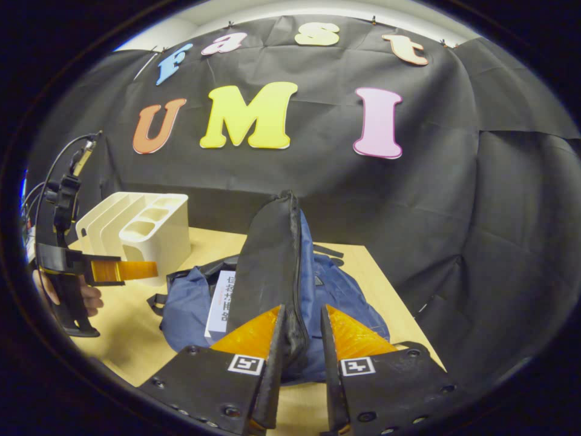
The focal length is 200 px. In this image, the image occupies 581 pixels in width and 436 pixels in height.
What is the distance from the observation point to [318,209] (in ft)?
2.25

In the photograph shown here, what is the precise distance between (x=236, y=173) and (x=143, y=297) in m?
0.55

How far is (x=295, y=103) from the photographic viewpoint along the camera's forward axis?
59.8cm

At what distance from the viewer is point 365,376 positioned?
0.147 ft

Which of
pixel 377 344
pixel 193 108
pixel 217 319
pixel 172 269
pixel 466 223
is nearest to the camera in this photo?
pixel 377 344

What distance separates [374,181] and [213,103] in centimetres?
71.0

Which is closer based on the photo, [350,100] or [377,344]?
[377,344]

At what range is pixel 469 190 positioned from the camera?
50.9cm

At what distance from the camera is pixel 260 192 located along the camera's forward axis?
69.1cm

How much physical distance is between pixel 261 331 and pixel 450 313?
2.903 ft

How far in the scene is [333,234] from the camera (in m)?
0.72

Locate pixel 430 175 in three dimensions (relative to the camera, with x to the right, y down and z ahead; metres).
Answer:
(0.485, -0.186, 0.564)

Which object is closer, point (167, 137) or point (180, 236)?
point (180, 236)

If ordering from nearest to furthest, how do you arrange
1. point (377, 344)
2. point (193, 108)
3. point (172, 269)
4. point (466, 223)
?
point (377, 344) < point (172, 269) < point (466, 223) < point (193, 108)

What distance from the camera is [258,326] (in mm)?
100

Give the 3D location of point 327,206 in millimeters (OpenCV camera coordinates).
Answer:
(128, -46, 678)

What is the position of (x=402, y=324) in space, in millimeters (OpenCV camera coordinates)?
(236, 251, 311)

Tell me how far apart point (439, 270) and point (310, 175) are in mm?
681

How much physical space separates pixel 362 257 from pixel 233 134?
2.254 ft

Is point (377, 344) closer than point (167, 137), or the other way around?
point (377, 344)

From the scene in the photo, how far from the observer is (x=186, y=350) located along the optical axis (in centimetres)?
5.9

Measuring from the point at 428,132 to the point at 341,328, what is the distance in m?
0.75

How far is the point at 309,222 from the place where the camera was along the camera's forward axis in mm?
707
